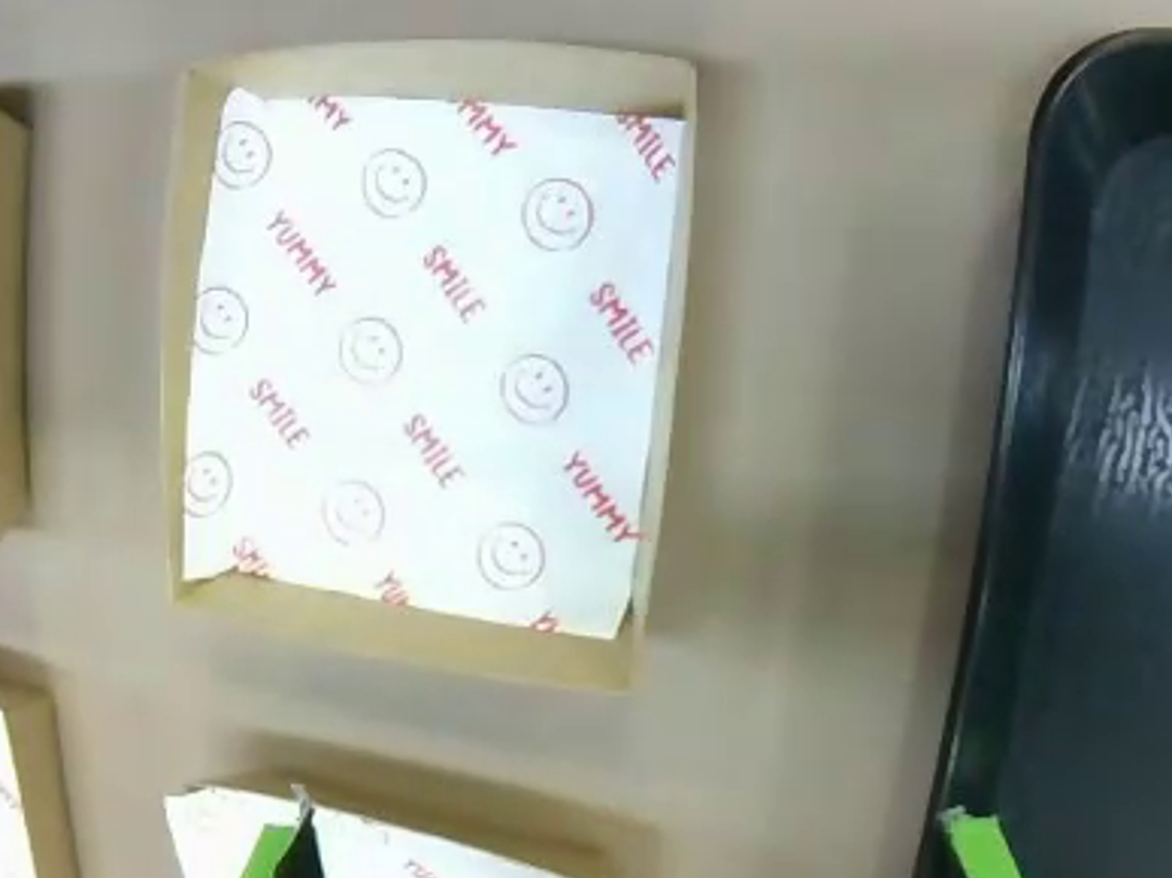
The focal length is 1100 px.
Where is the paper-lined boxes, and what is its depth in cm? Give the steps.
Position in the image: (437, 349)
Edges: (398, 655), (441, 42)
Size in pixels = sqrt((441 - 398)**2 + (655 - 42)**2) = 615 px
Real size ~ 15.7 cm
Depth = focal length * real size / size in pixels = 1100 * 15.7 / 615 = 28.1 cm
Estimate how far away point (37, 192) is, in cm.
29.3
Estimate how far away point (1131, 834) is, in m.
0.26
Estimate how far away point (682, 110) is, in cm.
24.2
